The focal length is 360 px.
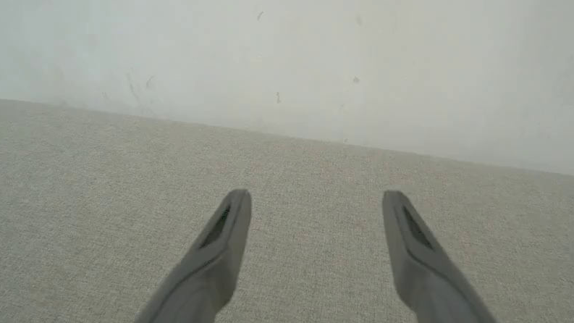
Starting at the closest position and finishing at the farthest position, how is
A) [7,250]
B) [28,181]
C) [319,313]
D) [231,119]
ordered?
[319,313]
[7,250]
[28,181]
[231,119]

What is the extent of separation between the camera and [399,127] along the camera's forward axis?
1.855ft

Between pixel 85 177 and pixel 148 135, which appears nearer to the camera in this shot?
pixel 85 177

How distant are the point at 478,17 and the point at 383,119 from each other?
0.199 m

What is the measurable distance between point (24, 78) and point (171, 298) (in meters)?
0.781

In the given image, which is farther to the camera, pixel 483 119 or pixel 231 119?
pixel 231 119

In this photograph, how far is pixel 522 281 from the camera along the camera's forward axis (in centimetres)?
27.0

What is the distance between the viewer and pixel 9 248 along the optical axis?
283 mm

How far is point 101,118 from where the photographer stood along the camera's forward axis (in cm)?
49.8

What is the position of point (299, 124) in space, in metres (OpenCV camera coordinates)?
(0.019, -0.063, 0.604)

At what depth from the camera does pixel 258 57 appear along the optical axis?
0.553 meters

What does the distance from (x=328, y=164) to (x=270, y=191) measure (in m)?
0.089

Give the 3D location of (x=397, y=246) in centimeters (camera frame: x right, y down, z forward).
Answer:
(2.8, 2.2, 9.1)

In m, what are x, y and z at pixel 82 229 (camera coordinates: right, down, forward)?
(-0.164, 0.054, 0.299)

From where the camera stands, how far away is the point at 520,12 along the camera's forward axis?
0.434 metres

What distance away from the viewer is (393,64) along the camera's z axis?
0.511m

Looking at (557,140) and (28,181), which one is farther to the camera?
(557,140)

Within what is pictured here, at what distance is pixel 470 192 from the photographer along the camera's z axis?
374mm

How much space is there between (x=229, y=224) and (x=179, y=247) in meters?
0.210

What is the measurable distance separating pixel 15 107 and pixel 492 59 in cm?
67.3

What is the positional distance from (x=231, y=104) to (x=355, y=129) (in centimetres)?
21.5

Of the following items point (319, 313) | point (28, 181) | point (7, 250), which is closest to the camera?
point (319, 313)

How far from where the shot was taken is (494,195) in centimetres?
36.9
